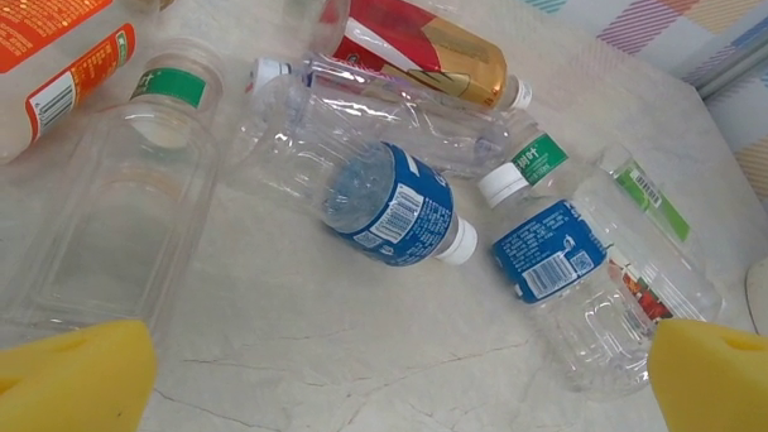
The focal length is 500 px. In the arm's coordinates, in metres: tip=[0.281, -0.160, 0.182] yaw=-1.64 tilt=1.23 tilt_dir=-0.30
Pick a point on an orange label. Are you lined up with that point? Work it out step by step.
Orange label: at (52, 101)
Where the gripper would land, going straight down: below the picture
Offset right in the picture ≈ -0.099 m
Offset up in the picture ≈ 0.121 m
Picture right, in the arm's axes = (cos(yaw), sin(yaw)) = (cos(-1.64), sin(-1.64)) = (-0.069, -0.998)
Picture up, in the arm's axes = (-sin(yaw), cos(yaw)) = (0.998, -0.069)
Move = offset right × picture right + offset up × picture up = -0.099 × (-0.069, -0.998) + 0.121 × (0.998, -0.069) = (0.128, 0.090) m
Target = tip + move = (0.281, -0.160) + (0.128, 0.090) = (0.409, -0.070) m
Distance to move = √(0.128² + 0.090²) = 0.156 m
Lined up (within 0.02 m)? 0.156 ≥ 0.02, so no
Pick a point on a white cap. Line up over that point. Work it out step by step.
White cap: at (503, 182)
Where the gripper would land, going straight down: below the picture
Offset right in the picture ≈ 0.154 m
Offset up in the picture ≈ 0.176 m
Picture right, in the arm's axes = (cos(yaw), sin(yaw)) = (cos(-1.64), sin(-1.64)) = (-0.069, -0.998)
Picture up, in the arm's axes = (-sin(yaw), cos(yaw)) = (0.998, -0.069)
Move = offset right × picture right + offset up × picture up = 0.154 × (-0.069, -0.998) + 0.176 × (0.998, -0.069) = (0.165, -0.166) m
Target = tip + move = (0.281, -0.160) + (0.165, -0.166) = (0.446, -0.326) m
Distance to move = √(0.165² + (-0.166)²) = 0.234 m
Lined up before moving (within 0.02 m)? 0.234 ≥ 0.02, so no
